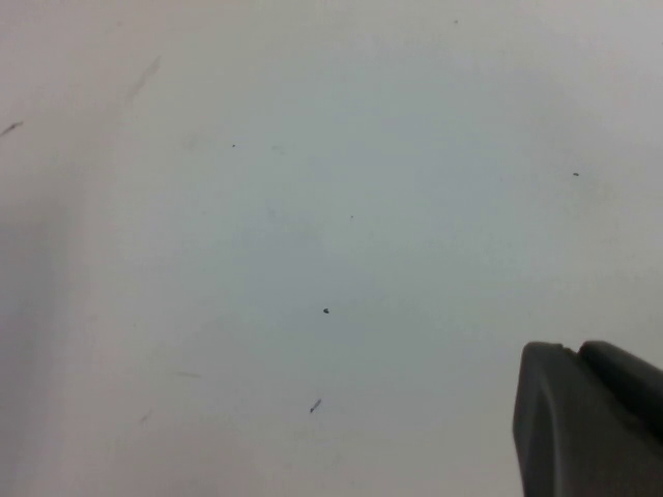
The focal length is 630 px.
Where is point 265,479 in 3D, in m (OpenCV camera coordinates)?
(-0.029, 0.095, 0.268)

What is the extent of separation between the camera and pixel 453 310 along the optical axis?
316 mm

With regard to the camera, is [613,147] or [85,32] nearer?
[613,147]

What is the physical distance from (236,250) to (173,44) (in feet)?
0.749

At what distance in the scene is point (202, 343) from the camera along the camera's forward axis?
1.040 feet

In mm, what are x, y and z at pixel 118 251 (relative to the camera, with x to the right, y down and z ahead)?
(-126, -2, 370)

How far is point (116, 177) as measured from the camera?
410 mm

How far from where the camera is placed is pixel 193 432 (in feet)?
0.935

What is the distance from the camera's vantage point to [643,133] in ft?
1.273

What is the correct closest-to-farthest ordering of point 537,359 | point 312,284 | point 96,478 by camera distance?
point 537,359
point 96,478
point 312,284

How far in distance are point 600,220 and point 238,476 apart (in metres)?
0.229

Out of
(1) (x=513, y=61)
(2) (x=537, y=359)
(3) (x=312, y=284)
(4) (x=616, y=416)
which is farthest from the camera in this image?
(1) (x=513, y=61)

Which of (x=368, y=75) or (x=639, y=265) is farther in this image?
(x=368, y=75)

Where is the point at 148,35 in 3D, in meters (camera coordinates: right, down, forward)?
(-0.149, -0.176, 0.510)

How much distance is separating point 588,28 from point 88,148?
36.6 cm

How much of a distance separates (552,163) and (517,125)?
0.135 feet

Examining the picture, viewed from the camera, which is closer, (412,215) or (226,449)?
(226,449)

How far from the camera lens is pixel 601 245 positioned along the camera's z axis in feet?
1.087

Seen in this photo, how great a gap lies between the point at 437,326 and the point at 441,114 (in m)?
0.174

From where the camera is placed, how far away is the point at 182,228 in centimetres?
37.4

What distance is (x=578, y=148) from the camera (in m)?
0.385

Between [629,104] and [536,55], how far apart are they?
79mm

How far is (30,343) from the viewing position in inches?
13.07
